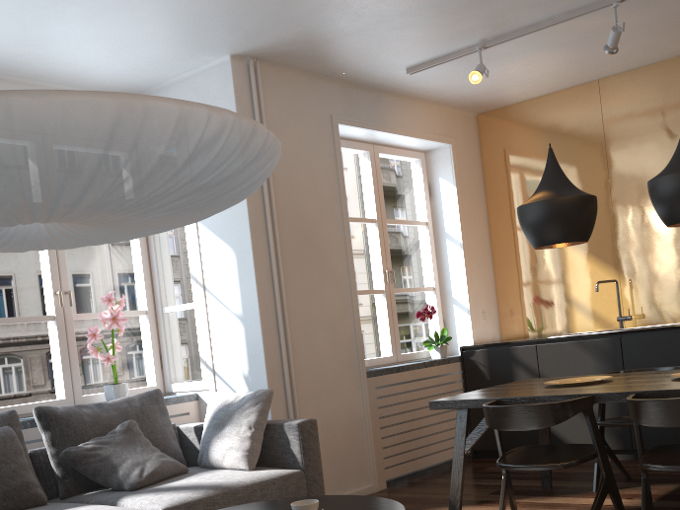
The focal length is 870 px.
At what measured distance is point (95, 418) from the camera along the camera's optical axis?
450cm

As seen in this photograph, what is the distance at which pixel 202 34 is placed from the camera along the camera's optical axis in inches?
193

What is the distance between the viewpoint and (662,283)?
6.51 m

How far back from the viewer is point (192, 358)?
57.4 m

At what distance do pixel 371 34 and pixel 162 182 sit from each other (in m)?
3.29

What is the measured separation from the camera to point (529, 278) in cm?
718

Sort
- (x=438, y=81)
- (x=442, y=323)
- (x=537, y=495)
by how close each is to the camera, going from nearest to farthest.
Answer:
1. (x=537, y=495)
2. (x=438, y=81)
3. (x=442, y=323)

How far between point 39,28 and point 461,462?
3080 millimetres

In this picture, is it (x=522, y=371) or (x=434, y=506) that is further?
(x=522, y=371)

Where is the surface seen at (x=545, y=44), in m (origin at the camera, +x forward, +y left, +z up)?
(5.85, -1.32, 1.34)

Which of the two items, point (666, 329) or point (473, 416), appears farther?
point (473, 416)

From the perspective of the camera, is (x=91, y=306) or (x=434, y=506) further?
(x=91, y=306)

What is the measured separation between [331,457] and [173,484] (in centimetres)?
153

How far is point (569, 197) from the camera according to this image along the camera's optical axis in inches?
177

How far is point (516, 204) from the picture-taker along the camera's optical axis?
7.26m

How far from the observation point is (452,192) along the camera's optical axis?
23.3 ft

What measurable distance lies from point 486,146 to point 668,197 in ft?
11.1

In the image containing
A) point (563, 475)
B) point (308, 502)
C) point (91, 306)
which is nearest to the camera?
point (308, 502)

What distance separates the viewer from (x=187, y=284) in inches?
2290

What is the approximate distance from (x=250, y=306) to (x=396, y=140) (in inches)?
84.1

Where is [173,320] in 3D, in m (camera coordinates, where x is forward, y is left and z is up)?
(31.83, 6.12, -2.39)

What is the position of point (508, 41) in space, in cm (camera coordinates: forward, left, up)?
(570, -106, 133)

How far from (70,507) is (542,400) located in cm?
223
